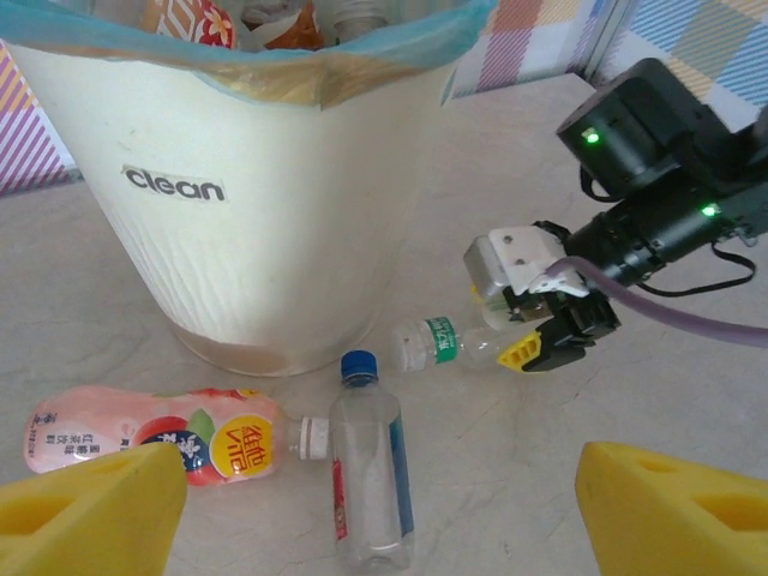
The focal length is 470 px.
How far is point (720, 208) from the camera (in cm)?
26.7
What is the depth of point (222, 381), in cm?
41.2
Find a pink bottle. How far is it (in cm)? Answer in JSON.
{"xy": [233, 435], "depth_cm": 32.0}
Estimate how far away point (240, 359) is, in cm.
39.1
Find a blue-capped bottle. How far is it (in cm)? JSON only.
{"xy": [372, 492], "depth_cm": 32.8}
